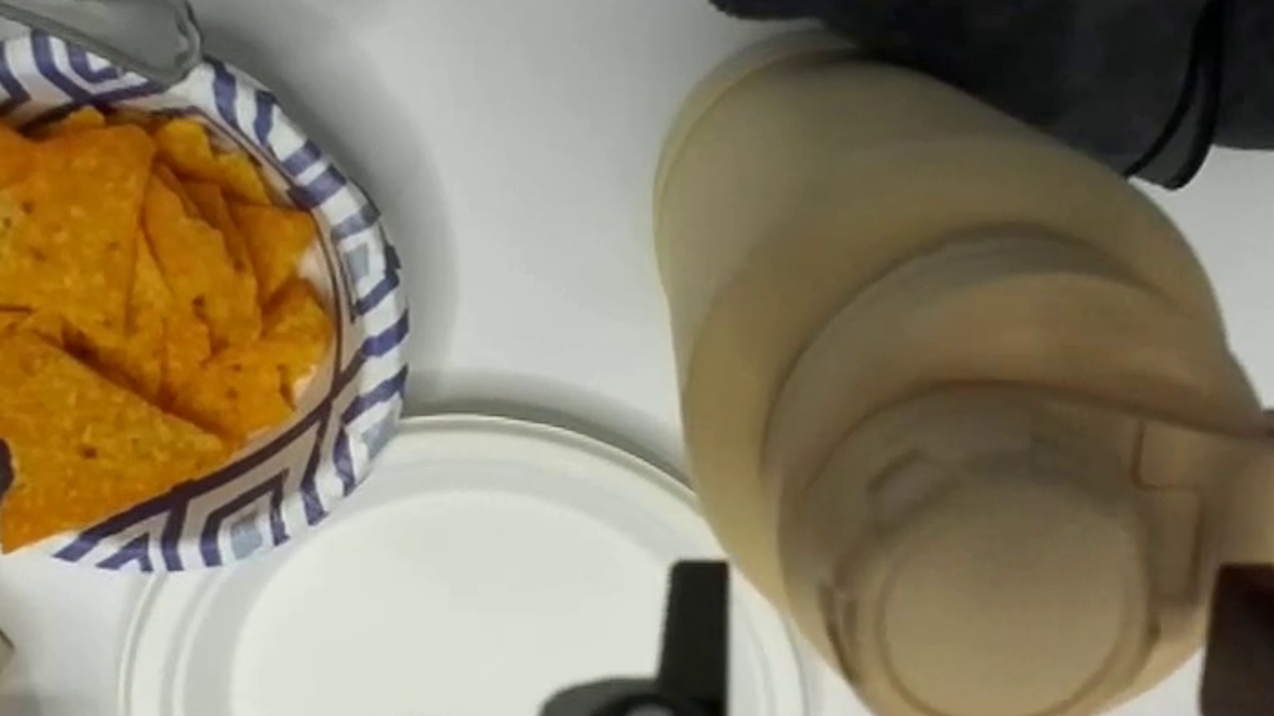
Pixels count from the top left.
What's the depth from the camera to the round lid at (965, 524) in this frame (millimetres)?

approx. 149 millimetres

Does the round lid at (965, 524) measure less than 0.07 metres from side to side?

yep

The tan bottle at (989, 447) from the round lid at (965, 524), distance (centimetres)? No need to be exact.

approx. 1 centimetre

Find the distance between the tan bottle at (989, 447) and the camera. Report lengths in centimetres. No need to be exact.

approx. 15 centimetres

